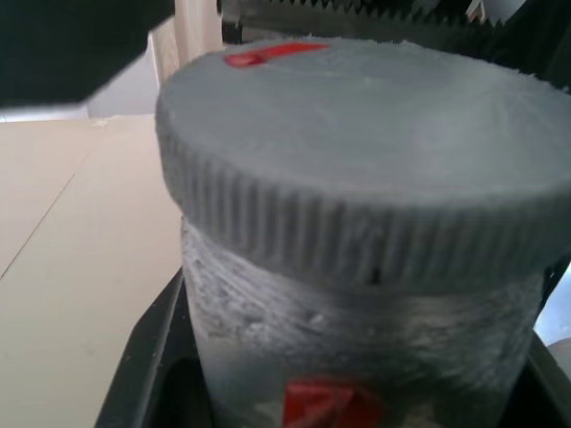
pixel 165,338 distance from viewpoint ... 2.5 inches.
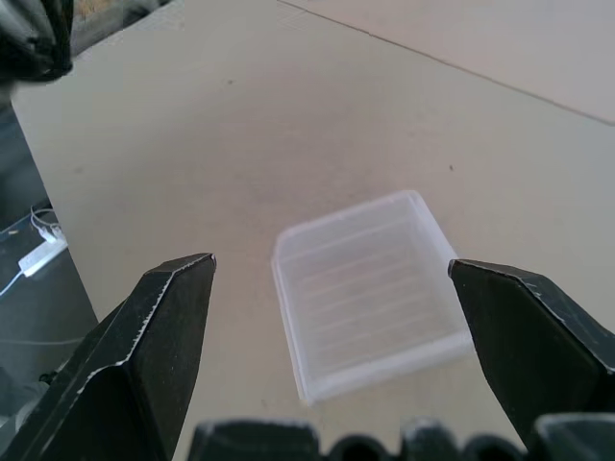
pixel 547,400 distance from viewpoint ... 2.7 inches.
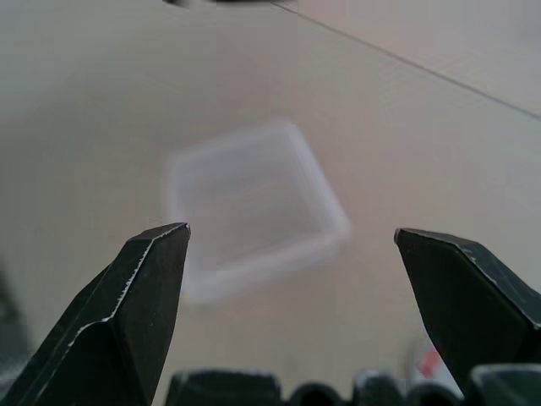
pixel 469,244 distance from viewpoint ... 2.9 inches.
